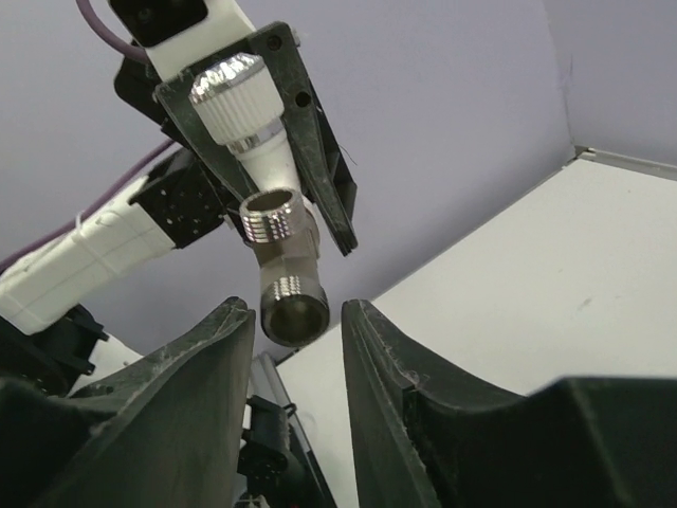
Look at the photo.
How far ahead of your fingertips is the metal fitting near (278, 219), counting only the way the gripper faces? 2.5 centimeters
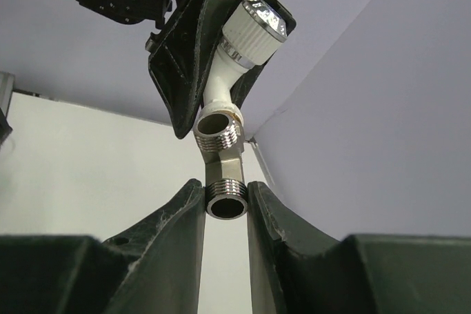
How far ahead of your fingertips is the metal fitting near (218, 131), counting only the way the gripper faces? 3.3 centimeters
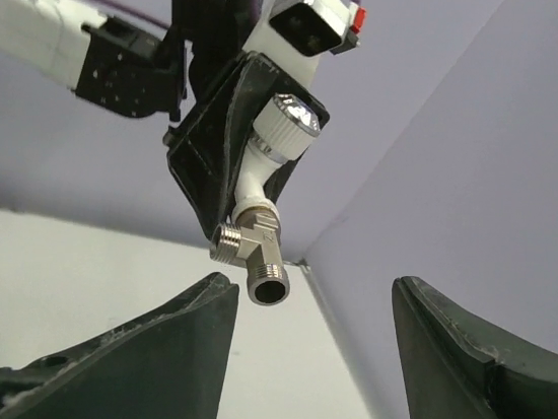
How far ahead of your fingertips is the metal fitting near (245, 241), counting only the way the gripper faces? 5.4 centimeters
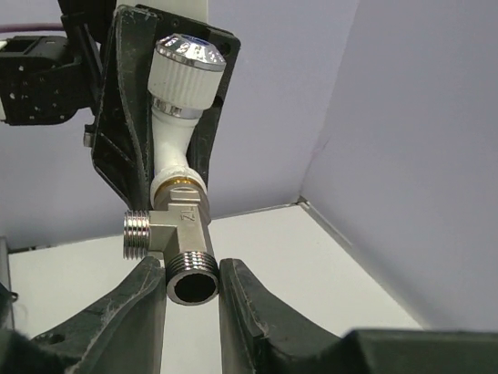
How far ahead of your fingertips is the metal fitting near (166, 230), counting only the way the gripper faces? 1.5 centimeters
